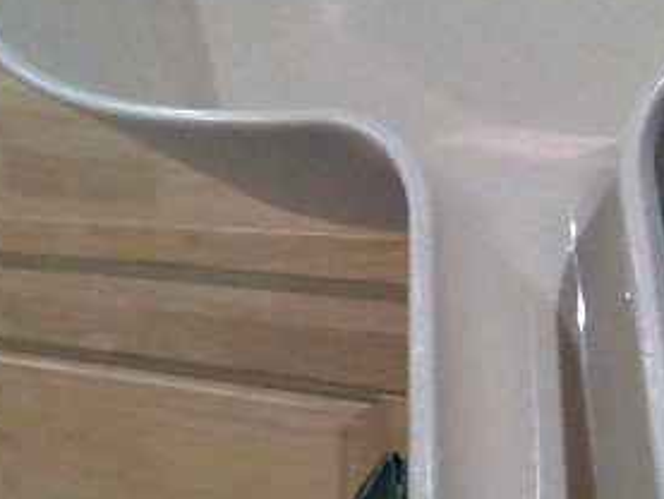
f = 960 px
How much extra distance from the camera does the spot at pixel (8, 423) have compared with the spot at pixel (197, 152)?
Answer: About 53.8 cm.
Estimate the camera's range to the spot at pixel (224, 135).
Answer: About 12.9 cm.
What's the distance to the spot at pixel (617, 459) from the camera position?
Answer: About 9.1 cm.
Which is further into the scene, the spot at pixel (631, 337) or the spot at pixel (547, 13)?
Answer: The spot at pixel (547, 13).
